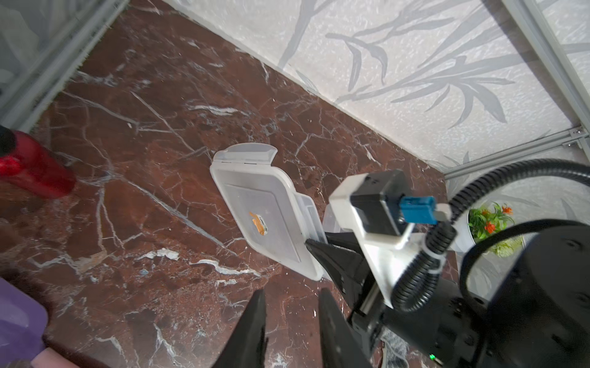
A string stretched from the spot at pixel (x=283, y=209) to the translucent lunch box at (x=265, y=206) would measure 3.0 centimeters.
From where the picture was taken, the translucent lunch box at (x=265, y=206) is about 25.9 centimeters away.
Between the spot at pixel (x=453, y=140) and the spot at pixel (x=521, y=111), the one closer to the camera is the spot at pixel (x=521, y=111).
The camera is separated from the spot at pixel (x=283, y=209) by 24.0 centimeters.
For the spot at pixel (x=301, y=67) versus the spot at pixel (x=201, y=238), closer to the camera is the spot at pixel (x=201, y=238).
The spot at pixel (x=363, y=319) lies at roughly 15.4 centimeters from the camera.
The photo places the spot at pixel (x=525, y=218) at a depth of 66.8 centimeters.
